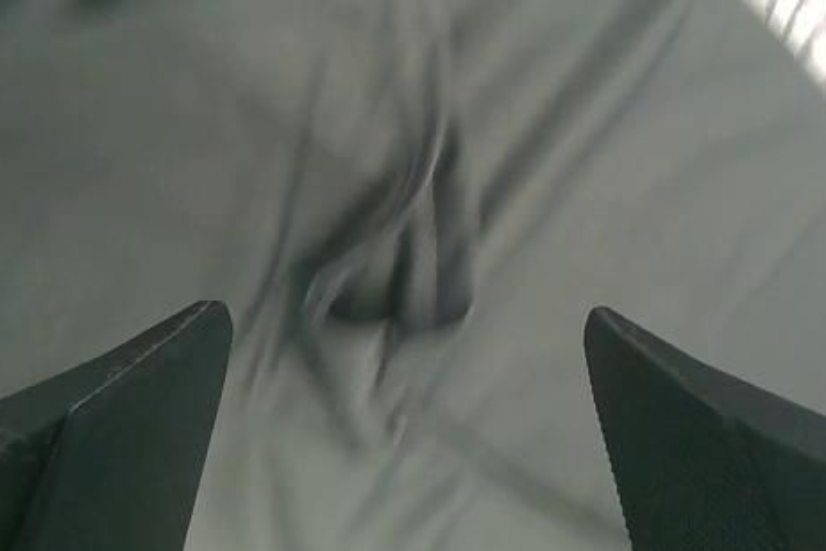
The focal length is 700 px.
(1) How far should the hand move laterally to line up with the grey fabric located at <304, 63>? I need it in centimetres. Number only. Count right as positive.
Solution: -2.9
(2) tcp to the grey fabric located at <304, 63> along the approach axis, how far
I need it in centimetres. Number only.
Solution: 8.6
